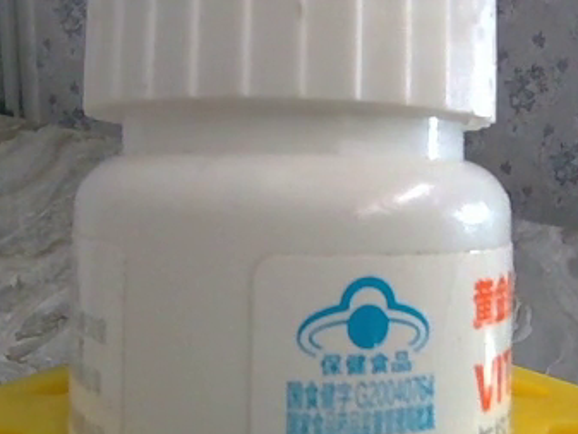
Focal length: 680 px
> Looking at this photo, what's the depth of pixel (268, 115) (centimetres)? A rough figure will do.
around 5 cm
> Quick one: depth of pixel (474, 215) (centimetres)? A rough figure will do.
around 6 cm
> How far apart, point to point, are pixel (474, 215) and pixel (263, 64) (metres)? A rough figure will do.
around 0.02 m
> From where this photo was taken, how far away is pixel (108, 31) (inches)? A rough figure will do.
around 2 in
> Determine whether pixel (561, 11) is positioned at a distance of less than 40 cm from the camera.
no
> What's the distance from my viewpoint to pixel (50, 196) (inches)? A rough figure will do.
around 22 in
